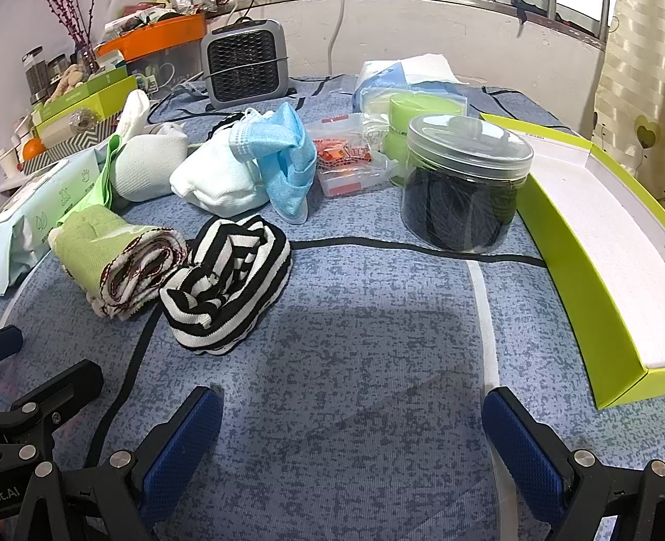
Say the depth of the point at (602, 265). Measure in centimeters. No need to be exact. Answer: 15 cm
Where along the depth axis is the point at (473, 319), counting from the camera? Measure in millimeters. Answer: 130 mm
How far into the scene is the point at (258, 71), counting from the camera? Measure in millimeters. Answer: 369 mm
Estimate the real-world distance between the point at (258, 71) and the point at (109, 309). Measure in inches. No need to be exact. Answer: 15 in
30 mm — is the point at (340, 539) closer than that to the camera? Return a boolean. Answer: false
